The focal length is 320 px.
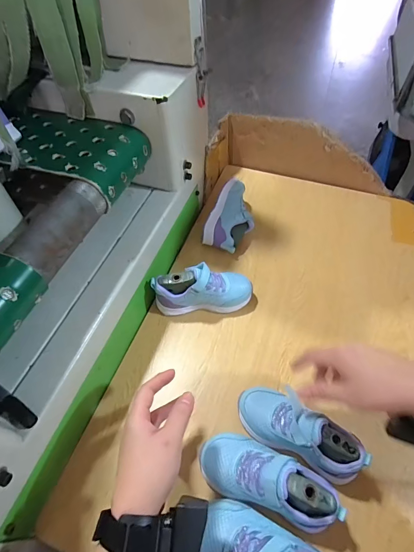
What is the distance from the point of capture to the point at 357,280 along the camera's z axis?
618 mm

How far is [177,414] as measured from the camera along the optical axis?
343mm

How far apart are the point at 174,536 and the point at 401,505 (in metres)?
0.307

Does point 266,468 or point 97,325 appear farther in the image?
point 97,325

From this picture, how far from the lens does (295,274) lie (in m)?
0.633

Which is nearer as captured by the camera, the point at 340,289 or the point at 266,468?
the point at 266,468

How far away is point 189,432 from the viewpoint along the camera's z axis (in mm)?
461

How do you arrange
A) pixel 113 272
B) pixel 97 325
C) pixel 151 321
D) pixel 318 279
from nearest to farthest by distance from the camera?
1. pixel 97 325
2. pixel 113 272
3. pixel 151 321
4. pixel 318 279

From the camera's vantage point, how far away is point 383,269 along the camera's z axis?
2.061ft

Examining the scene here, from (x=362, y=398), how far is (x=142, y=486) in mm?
236

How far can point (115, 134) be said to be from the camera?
0.479 meters

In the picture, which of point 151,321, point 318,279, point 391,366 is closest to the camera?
point 391,366

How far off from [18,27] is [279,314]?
55.9cm

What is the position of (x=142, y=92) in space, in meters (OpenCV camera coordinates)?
(-0.092, -0.263, 0.454)

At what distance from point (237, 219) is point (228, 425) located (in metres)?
0.382

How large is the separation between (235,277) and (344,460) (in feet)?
1.023

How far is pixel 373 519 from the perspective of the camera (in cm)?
40.1

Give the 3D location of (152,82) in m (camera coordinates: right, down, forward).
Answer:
(-0.081, -0.289, 0.475)

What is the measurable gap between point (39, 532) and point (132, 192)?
0.510 m

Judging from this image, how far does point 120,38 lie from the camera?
19.57 inches

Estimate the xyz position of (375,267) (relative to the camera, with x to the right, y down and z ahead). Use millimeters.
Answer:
(334, -16, 633)

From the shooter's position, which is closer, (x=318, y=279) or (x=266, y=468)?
(x=266, y=468)

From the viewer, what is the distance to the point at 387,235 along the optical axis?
0.684 meters
